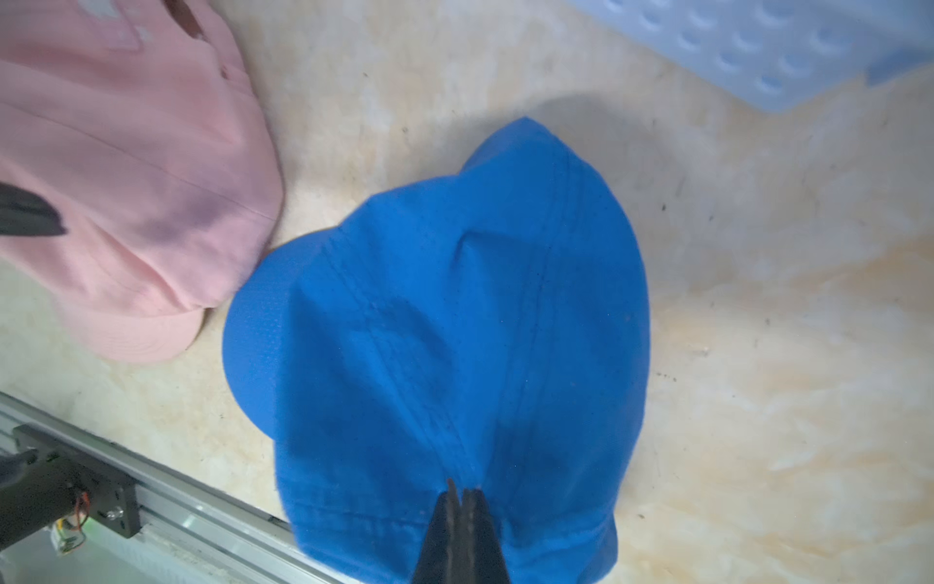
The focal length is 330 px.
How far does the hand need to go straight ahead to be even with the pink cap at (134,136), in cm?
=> About 10.3cm
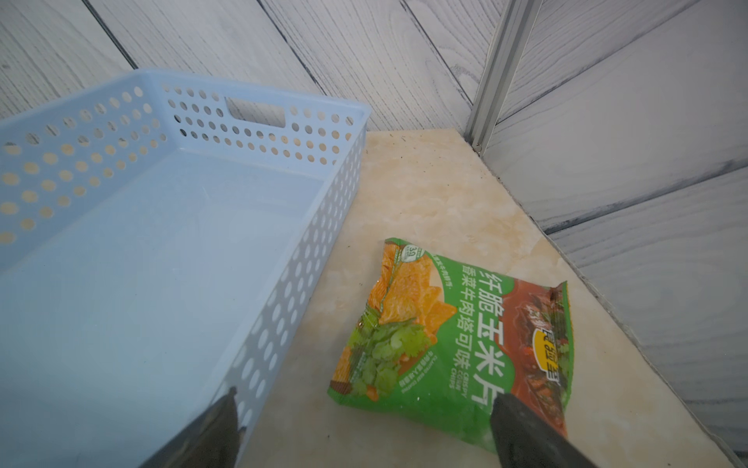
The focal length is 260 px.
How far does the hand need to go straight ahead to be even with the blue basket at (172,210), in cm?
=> About 17.0cm
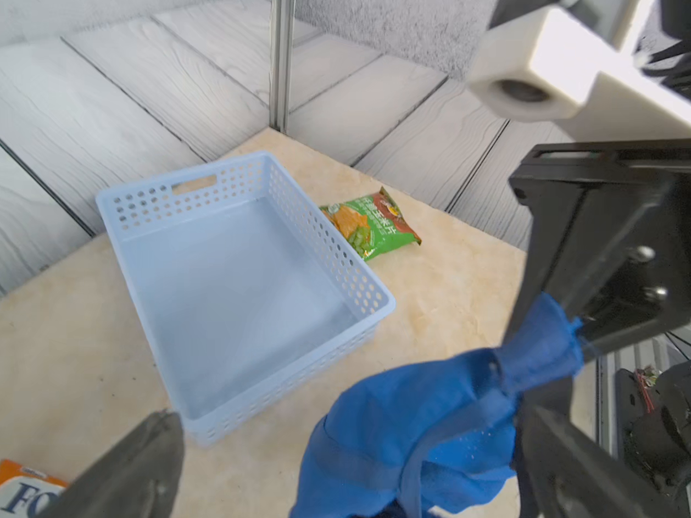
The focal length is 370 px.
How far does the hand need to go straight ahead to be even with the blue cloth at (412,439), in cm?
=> About 2.5cm
